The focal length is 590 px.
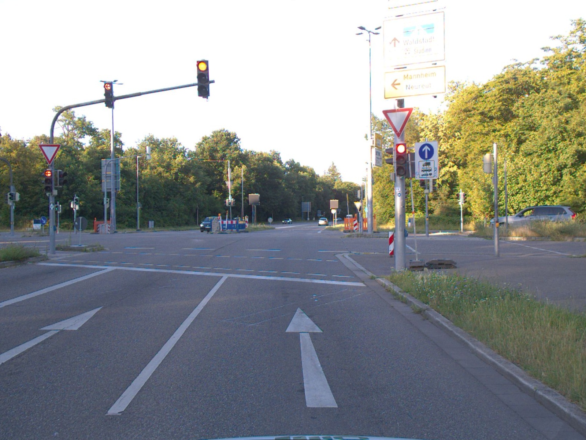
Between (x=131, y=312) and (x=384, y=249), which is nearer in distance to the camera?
(x=131, y=312)

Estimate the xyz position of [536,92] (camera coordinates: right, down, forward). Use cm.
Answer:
(2368, -1179, 5749)

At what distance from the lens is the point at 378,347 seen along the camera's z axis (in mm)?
6860

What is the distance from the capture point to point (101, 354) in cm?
644

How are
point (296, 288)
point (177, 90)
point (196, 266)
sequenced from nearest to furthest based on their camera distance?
point (296, 288) < point (196, 266) < point (177, 90)

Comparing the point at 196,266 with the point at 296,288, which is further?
the point at 196,266

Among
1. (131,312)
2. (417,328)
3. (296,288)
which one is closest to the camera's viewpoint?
(417,328)

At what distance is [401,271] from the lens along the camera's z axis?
512 inches

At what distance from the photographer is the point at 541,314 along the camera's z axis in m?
7.34

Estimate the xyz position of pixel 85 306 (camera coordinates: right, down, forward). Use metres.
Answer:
(-3.41, 1.36, 9.74)

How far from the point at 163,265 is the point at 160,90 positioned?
6572 mm

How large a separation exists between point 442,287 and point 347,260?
851 cm

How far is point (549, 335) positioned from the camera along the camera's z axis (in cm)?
630

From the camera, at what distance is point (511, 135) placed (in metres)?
58.3

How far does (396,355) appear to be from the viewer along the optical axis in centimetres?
652

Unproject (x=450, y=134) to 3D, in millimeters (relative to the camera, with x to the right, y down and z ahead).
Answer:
(17744, -9200, 66773)

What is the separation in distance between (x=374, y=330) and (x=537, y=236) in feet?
70.5

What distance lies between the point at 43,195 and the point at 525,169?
188 feet

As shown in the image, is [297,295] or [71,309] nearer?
[71,309]

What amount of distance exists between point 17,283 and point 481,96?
60044mm

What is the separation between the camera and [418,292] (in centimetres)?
1057

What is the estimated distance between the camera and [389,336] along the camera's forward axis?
7426mm

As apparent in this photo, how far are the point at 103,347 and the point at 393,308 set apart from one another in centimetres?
479
